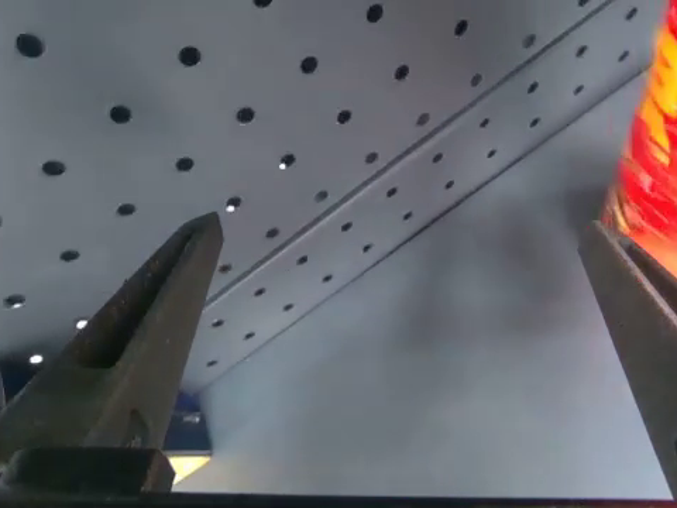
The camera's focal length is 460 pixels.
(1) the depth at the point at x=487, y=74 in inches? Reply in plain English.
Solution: Seen from the camera, the point at x=487, y=74 lies at a depth of 7.0 inches.
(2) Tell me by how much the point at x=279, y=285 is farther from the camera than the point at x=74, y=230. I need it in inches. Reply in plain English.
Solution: Relative to the point at x=74, y=230, the point at x=279, y=285 is further back by 2.7 inches.
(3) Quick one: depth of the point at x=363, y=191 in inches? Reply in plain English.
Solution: The distance from the camera to the point at x=363, y=191 is 7.8 inches.
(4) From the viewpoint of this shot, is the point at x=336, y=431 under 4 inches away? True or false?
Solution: false
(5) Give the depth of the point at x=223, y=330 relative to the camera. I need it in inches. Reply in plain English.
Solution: The range from the camera to the point at x=223, y=330 is 8.8 inches.
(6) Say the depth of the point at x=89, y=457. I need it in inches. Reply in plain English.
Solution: The range from the camera to the point at x=89, y=457 is 2.5 inches.
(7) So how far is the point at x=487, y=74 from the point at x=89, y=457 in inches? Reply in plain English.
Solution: The point at x=487, y=74 and the point at x=89, y=457 are 6.9 inches apart.
